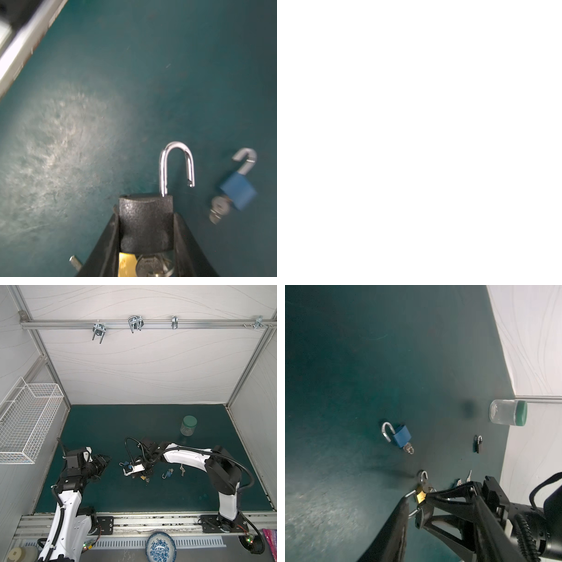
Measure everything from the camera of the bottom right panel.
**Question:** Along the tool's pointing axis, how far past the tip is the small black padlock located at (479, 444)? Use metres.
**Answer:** Around 0.34 metres

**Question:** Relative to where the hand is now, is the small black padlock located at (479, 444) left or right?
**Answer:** Right

